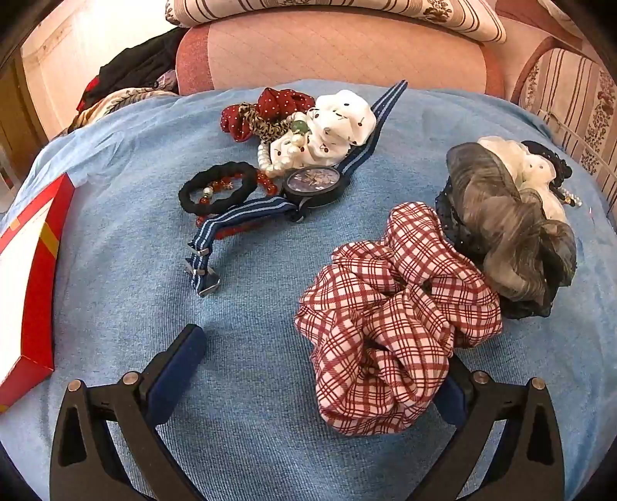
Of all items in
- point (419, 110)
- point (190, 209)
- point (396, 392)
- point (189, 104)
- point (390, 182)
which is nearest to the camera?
point (396, 392)

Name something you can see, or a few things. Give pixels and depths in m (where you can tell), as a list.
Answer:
- white spotted scrunchie (339, 127): 0.132 m
- black hair tie (218, 187)
- red box (31, 278)
- red checked scrunchie (397, 320): 0.069 m
- blue blanket (251, 347): 0.097 m
- grey gauzy scrunchie (513, 231)

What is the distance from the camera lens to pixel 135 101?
340 millimetres

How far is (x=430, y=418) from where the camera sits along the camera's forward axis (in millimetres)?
73

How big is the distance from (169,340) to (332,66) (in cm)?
49.2

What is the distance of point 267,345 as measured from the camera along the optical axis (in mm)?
98

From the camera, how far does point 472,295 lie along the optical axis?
0.07m

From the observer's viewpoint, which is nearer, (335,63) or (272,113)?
(272,113)

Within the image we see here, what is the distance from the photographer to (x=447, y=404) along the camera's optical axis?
2.40 inches

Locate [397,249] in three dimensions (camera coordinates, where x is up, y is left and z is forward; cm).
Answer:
(0.3, -3.4, 8.3)

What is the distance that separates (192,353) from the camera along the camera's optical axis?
85 millimetres

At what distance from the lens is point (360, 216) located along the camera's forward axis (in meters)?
0.14

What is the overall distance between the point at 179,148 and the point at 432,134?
0.875 ft

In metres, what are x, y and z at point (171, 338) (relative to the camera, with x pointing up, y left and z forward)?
(-0.039, 0.066, 0.097)

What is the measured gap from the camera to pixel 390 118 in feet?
0.73

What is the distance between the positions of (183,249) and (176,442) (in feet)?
0.35

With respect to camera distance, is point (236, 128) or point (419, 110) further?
point (419, 110)

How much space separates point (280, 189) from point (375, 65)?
0.41m
